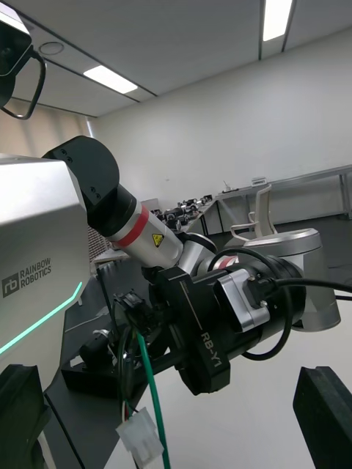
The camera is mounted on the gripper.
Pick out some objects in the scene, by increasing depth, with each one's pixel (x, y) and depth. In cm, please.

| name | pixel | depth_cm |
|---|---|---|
| white office chair | [259, 220] | 275.3 |
| rectangular ceiling light | [276, 12] | 319.9 |
| rectangular ceiling light | [100, 74] | 377.4 |
| long gray table | [323, 173] | 433.7 |

